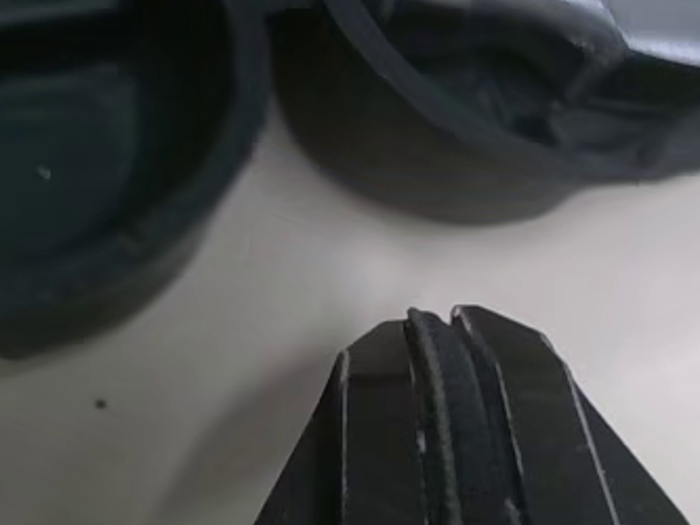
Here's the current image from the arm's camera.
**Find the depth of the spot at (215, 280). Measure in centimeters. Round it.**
Approx. 11 centimeters.

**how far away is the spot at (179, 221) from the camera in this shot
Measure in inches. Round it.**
Approx. 3 inches.

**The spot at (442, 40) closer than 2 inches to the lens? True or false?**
False.

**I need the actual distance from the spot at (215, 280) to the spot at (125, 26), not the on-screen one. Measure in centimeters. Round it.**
Approx. 4 centimeters.

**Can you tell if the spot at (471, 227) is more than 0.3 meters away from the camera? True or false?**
False.

